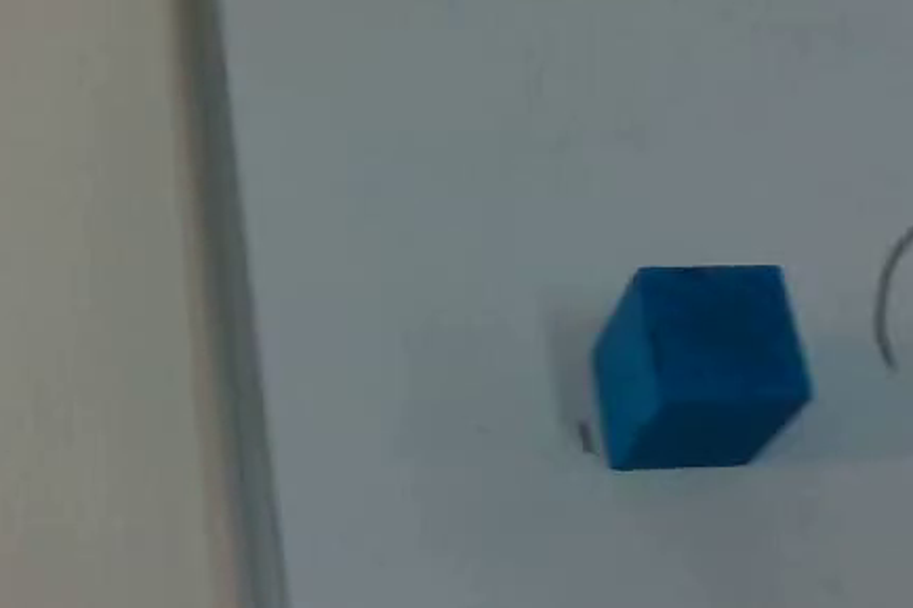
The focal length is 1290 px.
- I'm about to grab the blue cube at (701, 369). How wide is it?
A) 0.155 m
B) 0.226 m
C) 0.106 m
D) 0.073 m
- D
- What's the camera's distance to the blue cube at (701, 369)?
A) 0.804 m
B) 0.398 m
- B
